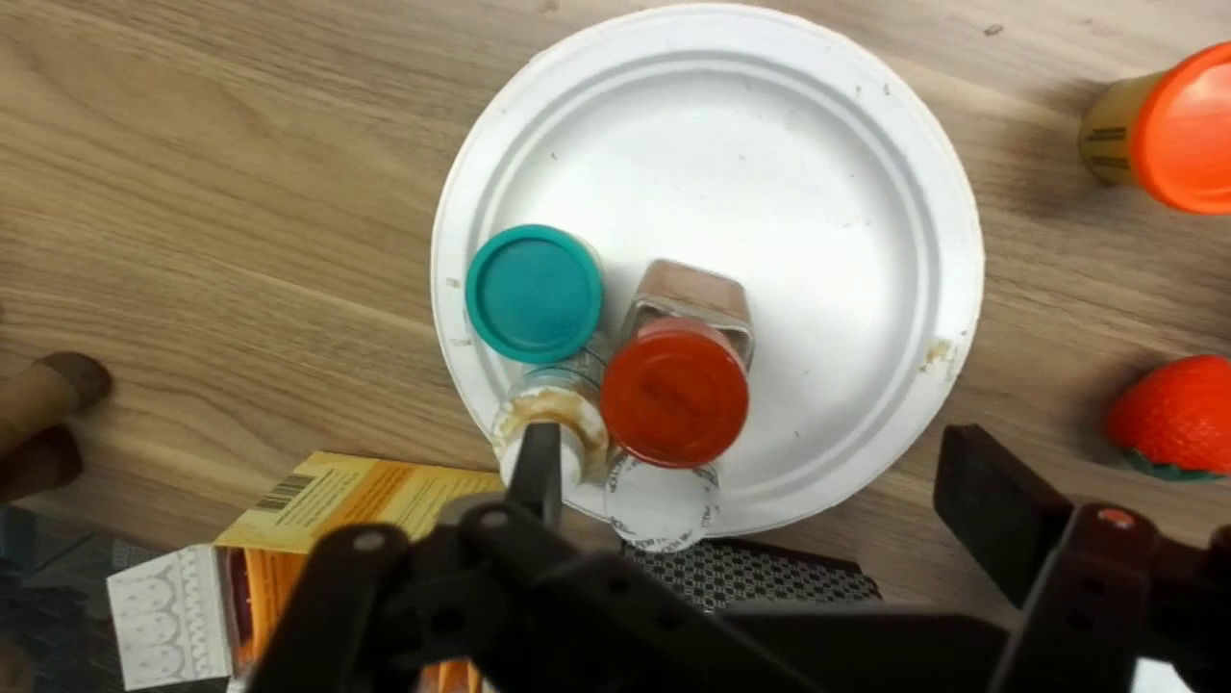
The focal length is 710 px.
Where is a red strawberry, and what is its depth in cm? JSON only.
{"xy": [1178, 415], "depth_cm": 25.9}
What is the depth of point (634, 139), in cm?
28.4
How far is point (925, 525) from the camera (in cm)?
32.3
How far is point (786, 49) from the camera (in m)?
0.252
